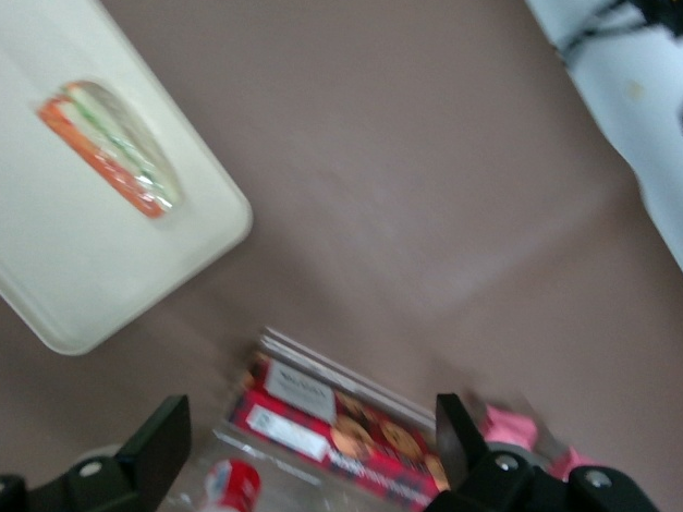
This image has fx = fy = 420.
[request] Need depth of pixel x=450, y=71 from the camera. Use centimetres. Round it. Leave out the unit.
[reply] 46
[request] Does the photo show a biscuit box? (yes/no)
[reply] Yes.
